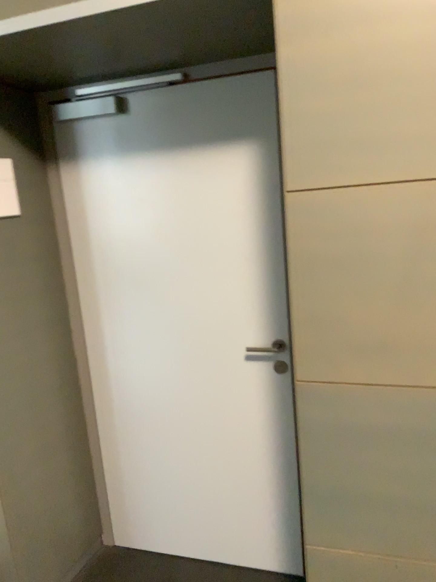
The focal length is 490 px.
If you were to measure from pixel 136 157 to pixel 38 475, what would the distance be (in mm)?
1295

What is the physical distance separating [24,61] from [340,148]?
1.07 meters

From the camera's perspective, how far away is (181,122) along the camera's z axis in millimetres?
1787

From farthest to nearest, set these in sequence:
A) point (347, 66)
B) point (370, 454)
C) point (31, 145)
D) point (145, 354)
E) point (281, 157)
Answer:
point (145, 354) > point (31, 145) > point (370, 454) > point (281, 157) > point (347, 66)

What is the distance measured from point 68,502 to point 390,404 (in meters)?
1.49

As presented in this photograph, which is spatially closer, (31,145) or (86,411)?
(31,145)

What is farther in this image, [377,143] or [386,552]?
[386,552]

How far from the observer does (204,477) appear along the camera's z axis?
2.09 meters

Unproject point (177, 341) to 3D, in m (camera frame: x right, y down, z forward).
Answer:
(-0.16, 0.23, 1.99)

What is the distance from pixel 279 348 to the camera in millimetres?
1857

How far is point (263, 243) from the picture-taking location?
1792mm

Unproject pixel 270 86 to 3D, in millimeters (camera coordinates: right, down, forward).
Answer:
(179, -667, 1645)

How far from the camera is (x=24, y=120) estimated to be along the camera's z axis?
72.3 inches

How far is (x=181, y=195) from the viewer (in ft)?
6.06

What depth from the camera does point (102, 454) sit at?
2229mm

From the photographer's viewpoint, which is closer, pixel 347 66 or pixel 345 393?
pixel 347 66

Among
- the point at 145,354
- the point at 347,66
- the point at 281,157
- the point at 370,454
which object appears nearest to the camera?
the point at 347,66

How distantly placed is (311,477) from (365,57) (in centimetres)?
109

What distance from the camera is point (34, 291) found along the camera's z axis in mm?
1891

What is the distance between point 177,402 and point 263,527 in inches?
25.0

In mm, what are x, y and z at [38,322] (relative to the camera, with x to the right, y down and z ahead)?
(-699, 150, 1911)

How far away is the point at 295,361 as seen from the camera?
1347 mm

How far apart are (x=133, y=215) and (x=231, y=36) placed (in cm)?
76
